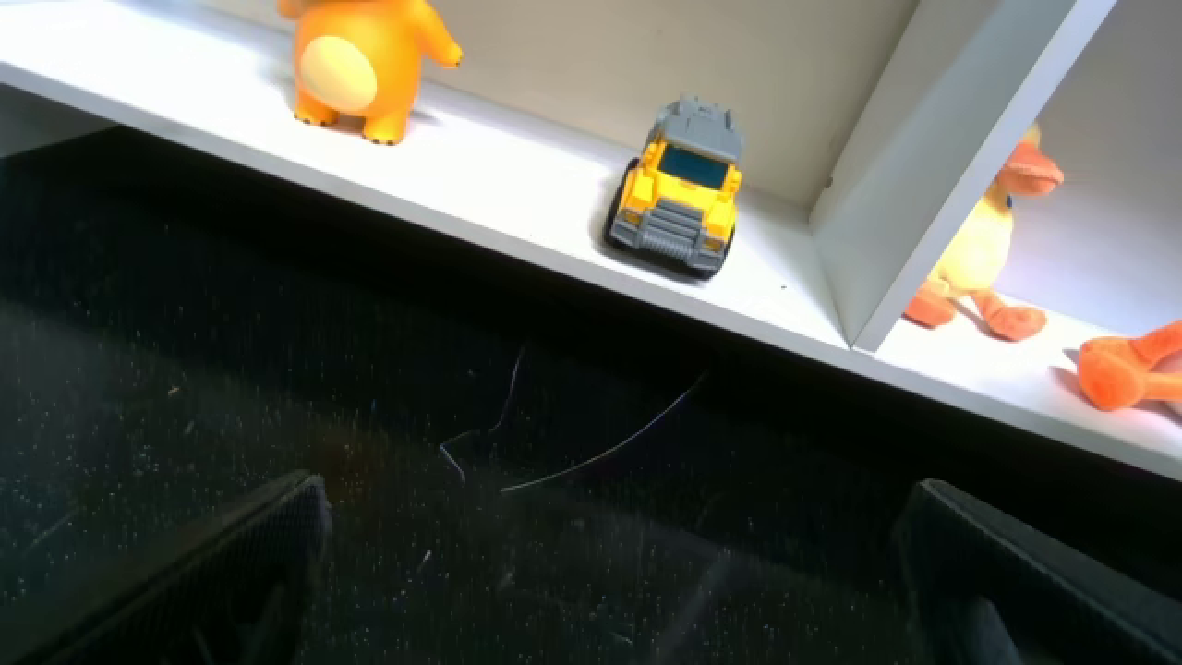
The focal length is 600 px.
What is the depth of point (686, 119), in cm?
30.0
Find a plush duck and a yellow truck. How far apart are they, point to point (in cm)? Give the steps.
Plush duck: pixel (966, 270), depth ≈ 35.2 cm
Yellow truck: pixel (671, 215), depth ≈ 28.3 cm
Offset across the image ≈ 18.7 cm
Depth offset = 35.2 − 28.3 = 6.9 cm
Distance = √(offset across the image² + depth offset²) = √(18.7² + 6.9²) = 19.9 cm
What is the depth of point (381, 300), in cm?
38.0
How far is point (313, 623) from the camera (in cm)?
21.6
